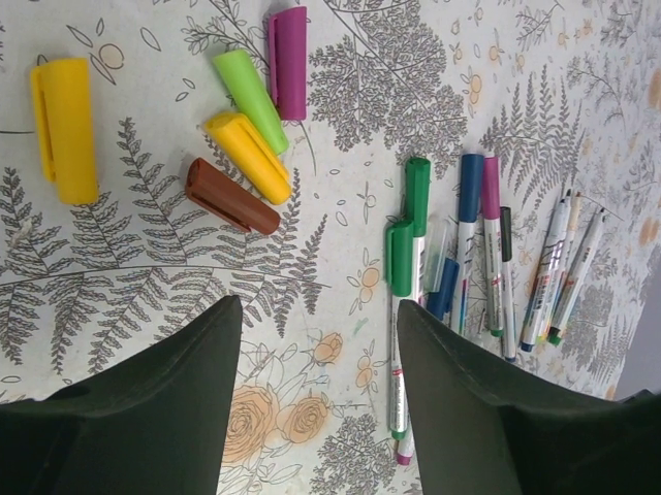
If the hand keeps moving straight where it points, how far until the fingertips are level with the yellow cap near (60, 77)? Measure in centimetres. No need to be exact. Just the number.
3

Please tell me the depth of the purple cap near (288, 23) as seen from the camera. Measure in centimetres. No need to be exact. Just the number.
16

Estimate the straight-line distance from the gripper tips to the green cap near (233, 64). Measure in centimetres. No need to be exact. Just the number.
9

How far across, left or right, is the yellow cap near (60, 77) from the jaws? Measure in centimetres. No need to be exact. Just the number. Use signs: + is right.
-7

